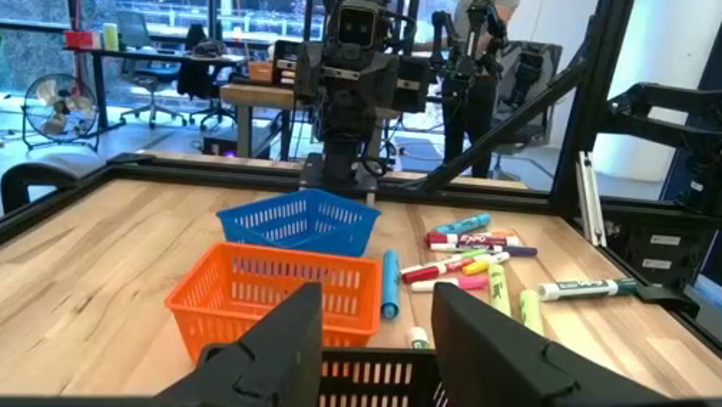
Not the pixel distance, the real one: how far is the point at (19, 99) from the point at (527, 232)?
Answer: 519 cm
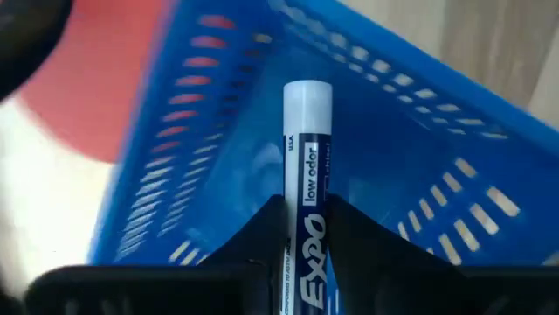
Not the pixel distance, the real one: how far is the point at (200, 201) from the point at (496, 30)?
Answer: 15 cm
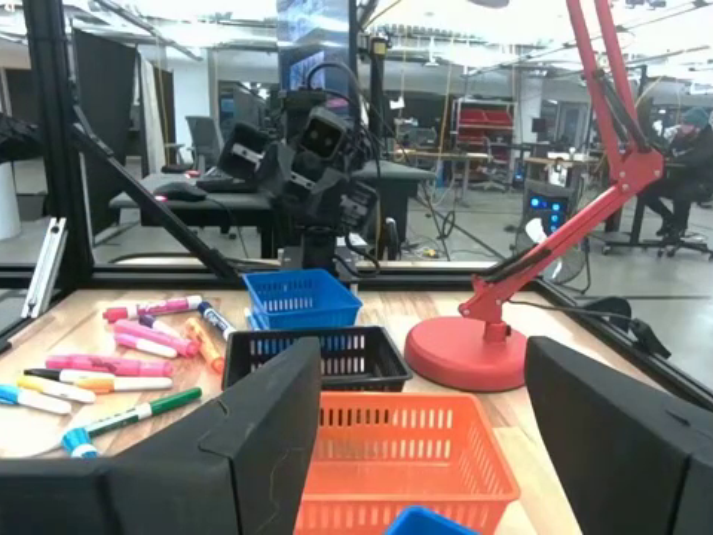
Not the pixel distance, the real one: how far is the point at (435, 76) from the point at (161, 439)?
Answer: 456 cm
